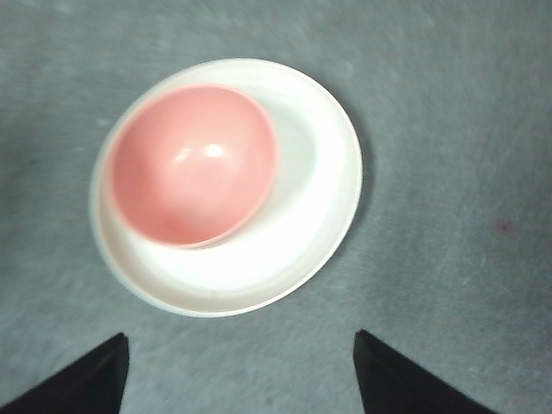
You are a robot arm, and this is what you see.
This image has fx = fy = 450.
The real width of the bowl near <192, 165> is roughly 12.5 cm.
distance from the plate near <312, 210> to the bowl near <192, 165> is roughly 10.8 cm
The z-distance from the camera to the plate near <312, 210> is 33.8 cm.
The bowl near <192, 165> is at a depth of 37.4 cm.
